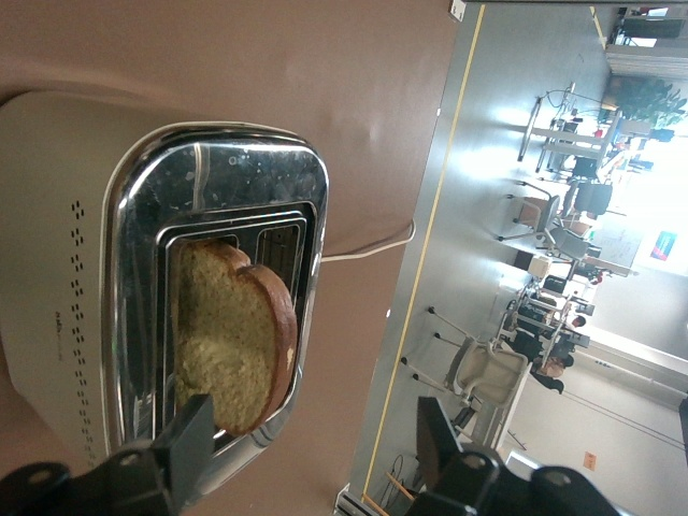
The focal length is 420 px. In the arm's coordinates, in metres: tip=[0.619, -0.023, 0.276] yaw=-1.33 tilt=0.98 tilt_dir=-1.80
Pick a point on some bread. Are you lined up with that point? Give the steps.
Bread: pixel (238, 335)
Going straight down, the gripper lands at: (171, 321)
Offset right in the image ≈ 0.020 m
Offset up in the image ≈ -0.010 m
Image right, in the arm's axes = (cos(yaw), sin(yaw)) = (cos(-1.33), sin(-1.33)) = (0.238, -0.971)
Image up, in the arm's axes = (-sin(yaw), cos(yaw)) = (0.971, 0.238)
Move = offset right * image right + offset up * image up = 0.020 * (0.238, -0.971) + (-0.010) * (0.971, 0.238) = (-0.005, -0.022) m
New position = tip + move = (0.619, -0.023) + (-0.005, -0.022) = (0.614, -0.045) m
Distance to move = sqrt((-0.005)^2 + (-0.022)^2) = 0.023 m
Lined up (within 0.02 m)? 0.023 >= 0.02, so no
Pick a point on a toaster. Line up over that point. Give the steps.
Toaster: pixel (113, 182)
Going straight down, the gripper lands at: (171, 321)
Offset right in the image ≈ -0.005 m
Offset up in the image ≈ 0.075 m
Image right, in the arm's axes = (cos(yaw), sin(yaw)) = (cos(-1.33), sin(-1.33)) = (0.238, -0.971)
Image up, in the arm's axes = (-sin(yaw), cos(yaw)) = (0.971, 0.238)
Move = offset right * image right + offset up * image up = -0.005 * (0.238, -0.971) + 0.075 * (0.971, 0.238) = (0.072, 0.023) m
New position = tip + move = (0.619, -0.023) + (0.072, 0.023) = (0.691, 0.000) m
Distance to move = sqrt(0.072^2 + 0.023^2) = 0.076 m
Lined up to begin with (within 0.02 m)? 0.076 >= 0.02, so no
